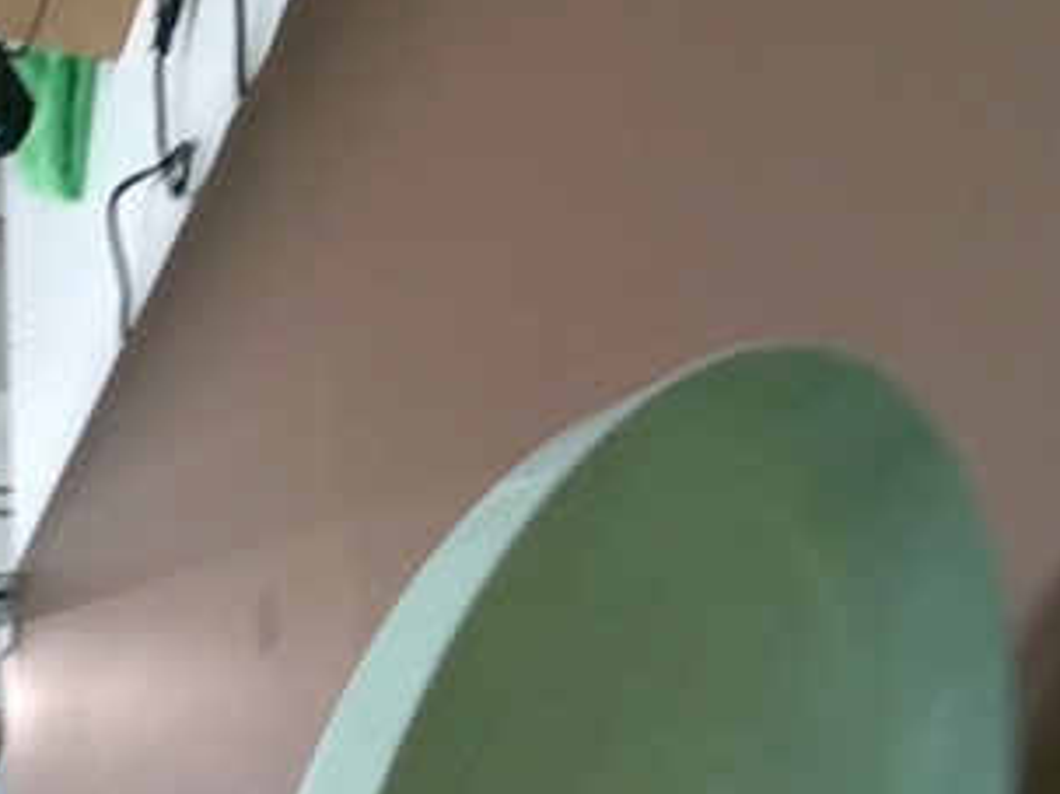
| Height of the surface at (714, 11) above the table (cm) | 0.0 |
